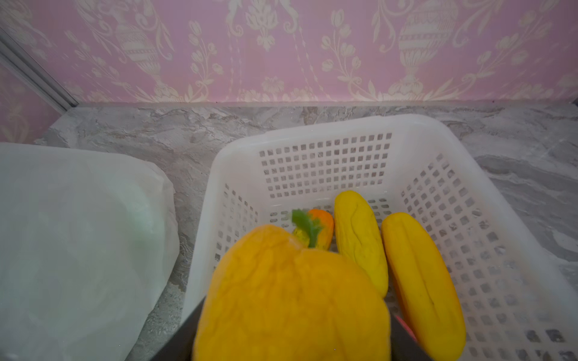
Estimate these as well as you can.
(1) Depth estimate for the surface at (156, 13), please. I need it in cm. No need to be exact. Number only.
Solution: 37
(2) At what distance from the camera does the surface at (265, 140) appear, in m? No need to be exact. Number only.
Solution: 0.24
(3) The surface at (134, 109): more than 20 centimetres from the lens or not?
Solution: yes
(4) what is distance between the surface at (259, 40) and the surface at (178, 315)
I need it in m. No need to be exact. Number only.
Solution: 0.43
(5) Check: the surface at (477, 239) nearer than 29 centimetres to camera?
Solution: yes
